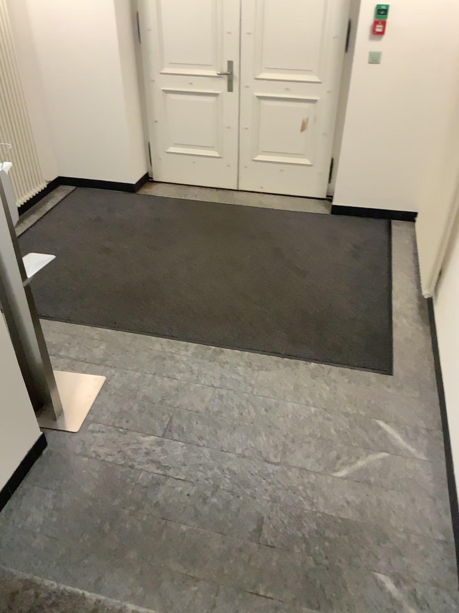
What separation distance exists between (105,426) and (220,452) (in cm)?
62

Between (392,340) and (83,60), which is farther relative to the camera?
(83,60)

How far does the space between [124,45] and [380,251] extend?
271cm

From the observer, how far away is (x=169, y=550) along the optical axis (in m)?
2.09

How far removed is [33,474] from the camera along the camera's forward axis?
238 centimetres

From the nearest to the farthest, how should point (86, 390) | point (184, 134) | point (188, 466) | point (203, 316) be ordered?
point (188, 466)
point (86, 390)
point (203, 316)
point (184, 134)

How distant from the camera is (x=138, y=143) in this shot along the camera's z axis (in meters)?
4.74

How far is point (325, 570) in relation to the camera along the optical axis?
202 centimetres

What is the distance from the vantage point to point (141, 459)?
8.05ft

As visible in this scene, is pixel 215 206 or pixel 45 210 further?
pixel 215 206

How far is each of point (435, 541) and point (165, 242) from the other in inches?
114

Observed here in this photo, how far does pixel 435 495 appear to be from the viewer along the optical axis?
2.28m

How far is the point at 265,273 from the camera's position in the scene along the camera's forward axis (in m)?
3.83

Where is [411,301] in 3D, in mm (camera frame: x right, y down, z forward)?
(1258, 13, 3514)

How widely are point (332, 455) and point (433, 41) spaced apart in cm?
300

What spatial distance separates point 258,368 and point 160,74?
2952mm

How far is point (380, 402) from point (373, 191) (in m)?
2.22

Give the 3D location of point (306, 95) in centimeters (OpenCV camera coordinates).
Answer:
(65, -172, 431)

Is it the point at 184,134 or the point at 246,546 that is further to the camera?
the point at 184,134

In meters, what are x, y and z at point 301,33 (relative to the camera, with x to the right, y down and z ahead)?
(0.58, -2.12, 4.07)

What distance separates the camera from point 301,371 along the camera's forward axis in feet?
9.74

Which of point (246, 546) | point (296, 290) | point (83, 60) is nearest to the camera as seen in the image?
point (246, 546)

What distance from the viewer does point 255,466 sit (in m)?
2.42
